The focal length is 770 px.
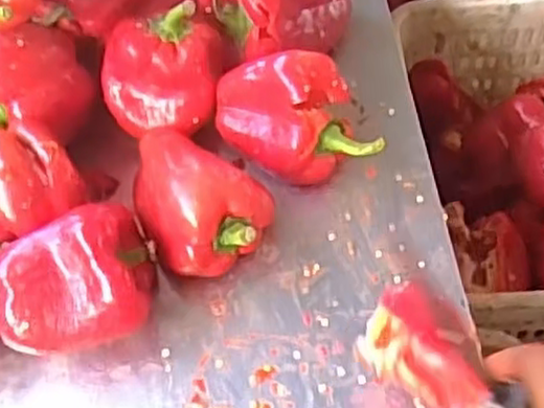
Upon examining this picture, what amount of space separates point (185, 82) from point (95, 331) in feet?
0.638

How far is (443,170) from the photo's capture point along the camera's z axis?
0.826 metres

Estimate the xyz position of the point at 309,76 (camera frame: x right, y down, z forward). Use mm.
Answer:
(26, -88, 531)

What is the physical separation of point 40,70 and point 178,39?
0.101m

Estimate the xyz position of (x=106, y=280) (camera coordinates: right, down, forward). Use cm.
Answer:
(-10.2, 4.7, 47.5)

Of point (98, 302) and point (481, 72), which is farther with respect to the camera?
point (481, 72)

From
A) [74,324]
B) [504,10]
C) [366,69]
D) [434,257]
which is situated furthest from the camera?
[504,10]

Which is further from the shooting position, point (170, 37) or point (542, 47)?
point (542, 47)

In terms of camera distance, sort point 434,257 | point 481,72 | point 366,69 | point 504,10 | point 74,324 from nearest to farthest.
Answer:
point 74,324 → point 434,257 → point 366,69 → point 504,10 → point 481,72

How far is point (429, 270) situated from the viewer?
526mm

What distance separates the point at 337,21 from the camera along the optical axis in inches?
24.71

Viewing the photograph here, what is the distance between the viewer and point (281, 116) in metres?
0.545

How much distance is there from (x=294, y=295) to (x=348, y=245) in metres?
0.054

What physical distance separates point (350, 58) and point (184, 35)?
14.8cm

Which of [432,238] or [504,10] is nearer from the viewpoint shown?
[432,238]

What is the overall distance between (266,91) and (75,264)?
0.592 feet

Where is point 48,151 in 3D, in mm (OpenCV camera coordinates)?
(-147, -35, 511)

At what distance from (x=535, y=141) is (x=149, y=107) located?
1.231 feet

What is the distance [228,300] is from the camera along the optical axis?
1.735 feet

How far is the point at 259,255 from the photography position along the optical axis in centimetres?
54.4

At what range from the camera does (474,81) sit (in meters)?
0.896

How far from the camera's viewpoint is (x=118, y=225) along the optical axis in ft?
1.599

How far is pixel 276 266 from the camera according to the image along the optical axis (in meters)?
0.540
